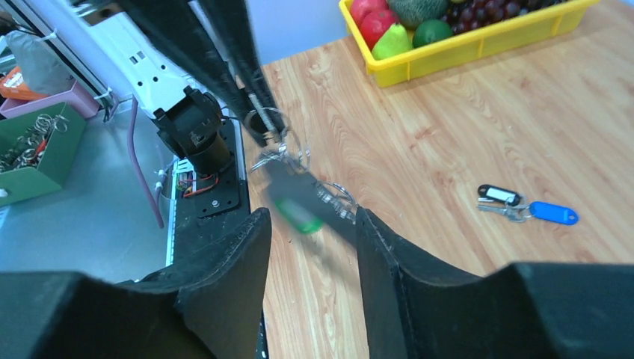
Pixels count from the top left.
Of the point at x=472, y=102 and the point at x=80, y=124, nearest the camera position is the point at x=472, y=102.
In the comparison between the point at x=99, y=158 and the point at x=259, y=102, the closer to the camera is the point at x=259, y=102.
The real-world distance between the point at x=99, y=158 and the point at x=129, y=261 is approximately 27.6 centimetres.
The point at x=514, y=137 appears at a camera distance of 44.6 centimetres.
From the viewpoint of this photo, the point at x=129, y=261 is 47.0 centimetres away.
